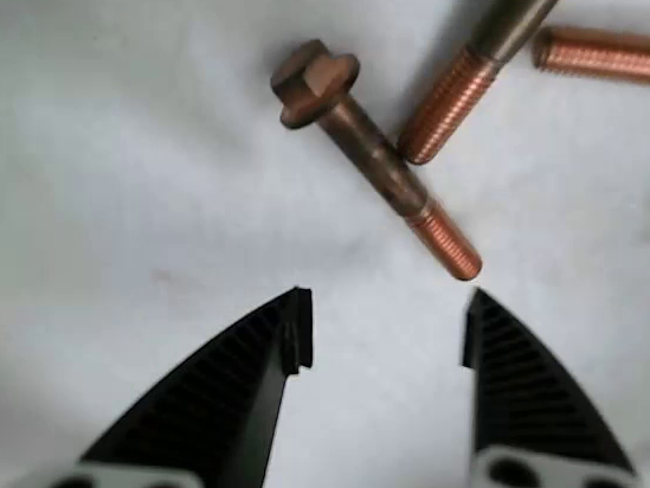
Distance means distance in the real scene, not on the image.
* **pixel column 641, row 4 to pixel column 315, row 307 straight line:** 11.6 centimetres
* **range delta pixel column 315, row 307 minus pixel column 590, row 115:** 4.7 centimetres
* **range to pixel column 469, row 17:** 11.4 centimetres
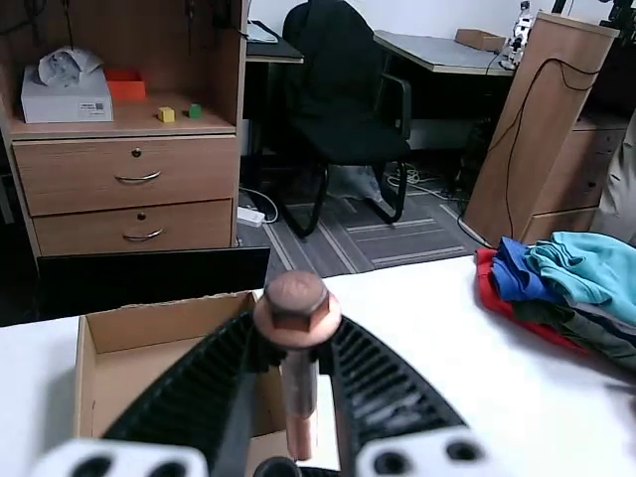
* **the copper bolt @ column 295, row 308 to the open cardboard box @ column 108, row 348 straight line:** 37.5 centimetres
* **range delta pixel column 323, row 147 minus the open cardboard box @ column 108, row 348:** 133.2 centimetres
* **range to pixel column 68, row 461:** 7.1 centimetres
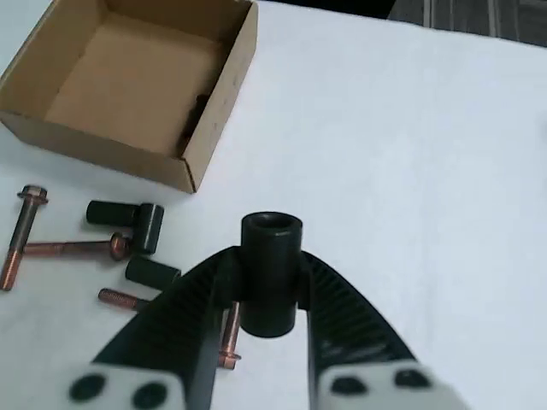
* **pixel column 194, row 239 to the black sleeve @ column 270, row 283 straight line:** 18.2 centimetres
* **range delta pixel column 389, row 121 minus the black sleeve @ column 270, row 283:** 22.5 centimetres
* **range to pixel column 497, row 202:** 31.8 centimetres
